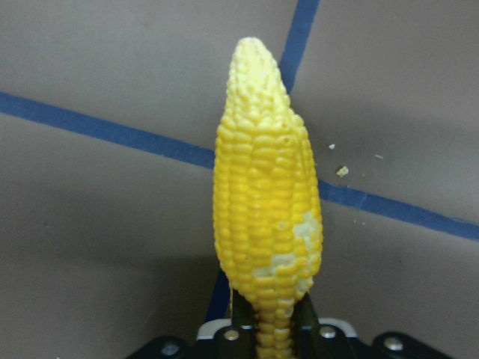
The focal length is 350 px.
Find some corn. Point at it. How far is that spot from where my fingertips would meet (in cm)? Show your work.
Where the fingertips would meet: pixel (268, 305), depth: about 16.0 cm
Corn: pixel (266, 211), depth: about 12.6 cm
Ahead = object depth - fingertip depth = 12.6 - 16.0 = -3.4 cm
Right of the fingertips: about -0.3 cm
Down from the fingertips: about -4.6 cm
Straight-line distance = sqrt(ahead^2 + right^2 + down^2) = sqrt((-3.4)^2 + (-0.3)^2 + (-4.6)^2) = 5.7 cm
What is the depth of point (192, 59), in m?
0.168
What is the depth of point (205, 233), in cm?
18.6
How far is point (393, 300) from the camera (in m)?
0.198
